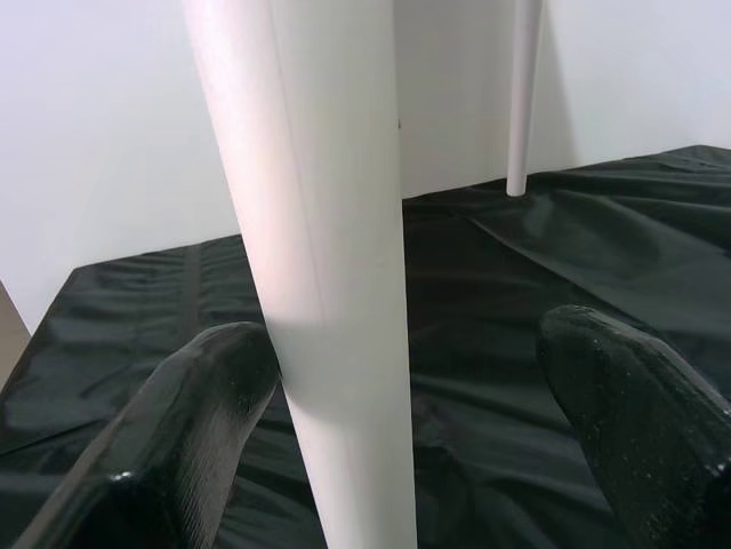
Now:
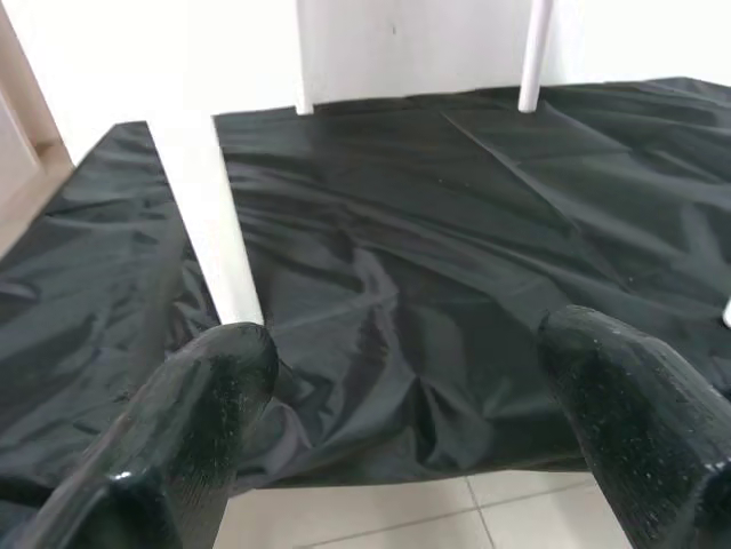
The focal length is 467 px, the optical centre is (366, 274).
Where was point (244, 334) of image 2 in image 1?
on the gripper
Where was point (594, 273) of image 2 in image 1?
out of view
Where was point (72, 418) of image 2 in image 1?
out of view
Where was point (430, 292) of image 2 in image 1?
out of view
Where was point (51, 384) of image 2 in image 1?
out of view
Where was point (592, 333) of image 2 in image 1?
on the gripper
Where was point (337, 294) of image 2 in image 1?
out of view
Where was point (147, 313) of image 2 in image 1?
out of view
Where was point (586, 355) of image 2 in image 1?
on the gripper
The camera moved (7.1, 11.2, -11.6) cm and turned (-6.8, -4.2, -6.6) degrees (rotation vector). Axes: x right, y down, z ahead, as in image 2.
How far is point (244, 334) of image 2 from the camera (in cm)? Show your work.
In image 1: it moves with the camera, so can't triangulate
Depth ≈ 9.0 cm
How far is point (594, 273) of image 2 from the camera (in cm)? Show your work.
In image 1: out of view, so can't triangulate
Depth ≈ 33.1 cm
